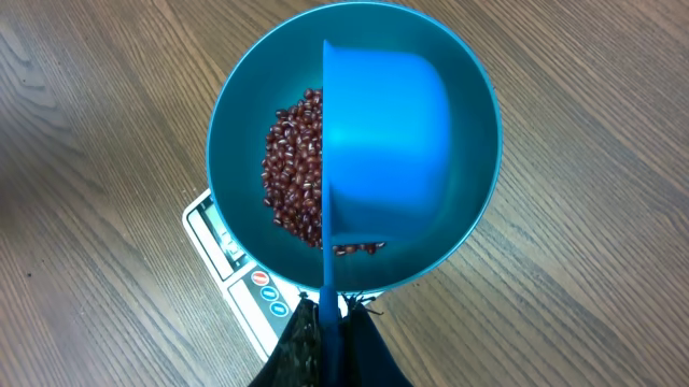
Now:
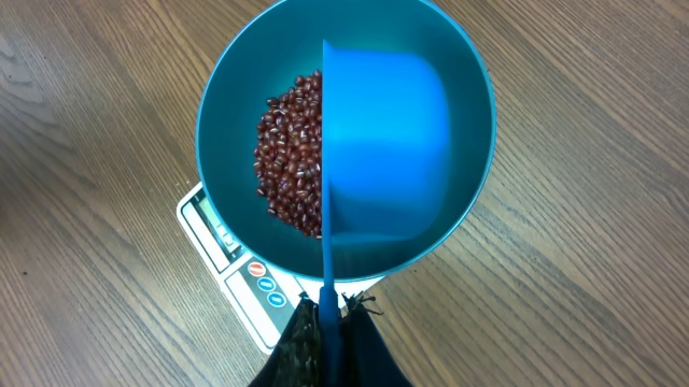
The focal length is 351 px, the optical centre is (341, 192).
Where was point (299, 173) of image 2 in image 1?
[306, 185]
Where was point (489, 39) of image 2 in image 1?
[495, 57]
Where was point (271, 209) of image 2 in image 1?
[277, 219]
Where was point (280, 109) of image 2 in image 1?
[289, 121]
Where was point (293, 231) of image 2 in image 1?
[298, 242]
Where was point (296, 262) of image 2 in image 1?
[300, 273]
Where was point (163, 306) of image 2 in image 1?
[165, 312]
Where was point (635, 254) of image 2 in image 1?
[638, 274]
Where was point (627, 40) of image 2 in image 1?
[631, 62]
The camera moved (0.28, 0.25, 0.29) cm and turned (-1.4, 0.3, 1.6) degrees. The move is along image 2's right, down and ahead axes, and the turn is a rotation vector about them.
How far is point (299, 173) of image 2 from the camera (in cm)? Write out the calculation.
Same point in image 1: (306, 185)
Lens distortion: small
Corrected for the turn = (306, 185) rotated by (1.4, -0.3, -1.6) degrees = (304, 177)
Disparity in x = 304 - 299 = 5 px, too small to triangulate
Estimated depth ≈ 23.0 cm
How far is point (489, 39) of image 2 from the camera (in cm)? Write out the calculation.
Same point in image 1: (495, 57)
Lens distortion: small
Corrected for the turn = (495, 57) rotated by (1.4, -0.3, -1.6) degrees = (490, 43)
Disparity in y = 43 - 39 = 4 px, too small to triangulate
Estimated depth ≈ 28.0 cm
